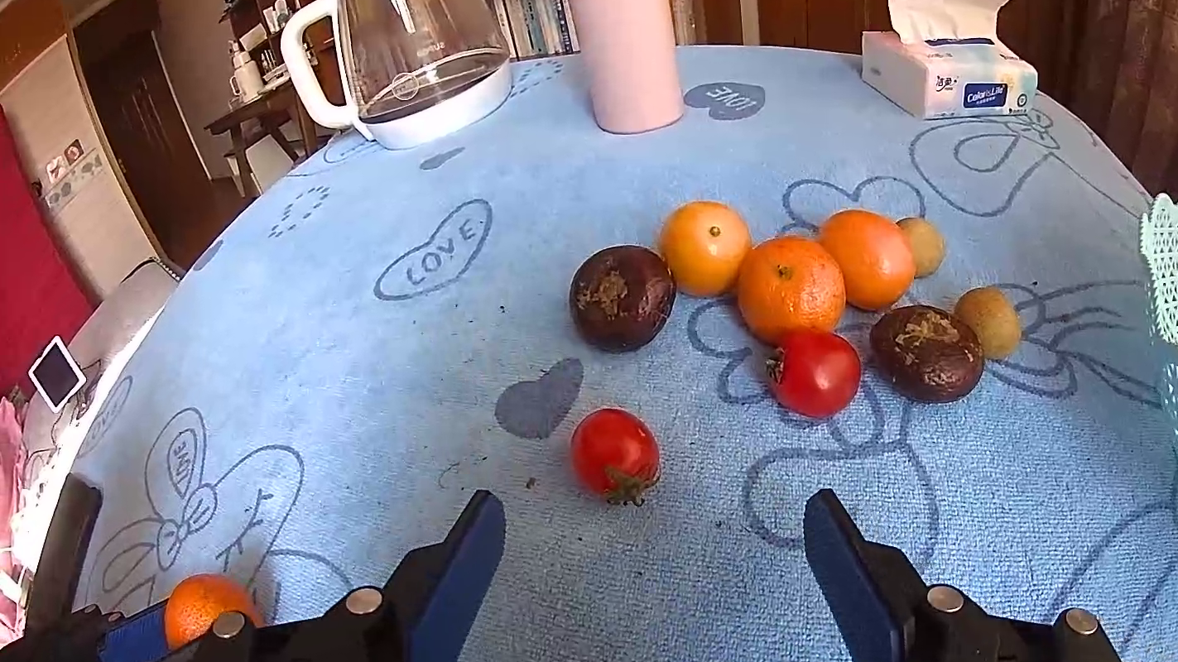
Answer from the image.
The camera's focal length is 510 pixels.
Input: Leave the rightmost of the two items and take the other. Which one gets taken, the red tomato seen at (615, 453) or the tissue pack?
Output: The red tomato
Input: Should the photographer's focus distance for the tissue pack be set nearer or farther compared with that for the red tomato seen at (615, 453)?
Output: Farther
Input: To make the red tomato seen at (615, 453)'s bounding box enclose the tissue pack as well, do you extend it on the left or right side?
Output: Right
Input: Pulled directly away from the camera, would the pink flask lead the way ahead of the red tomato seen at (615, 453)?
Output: Yes
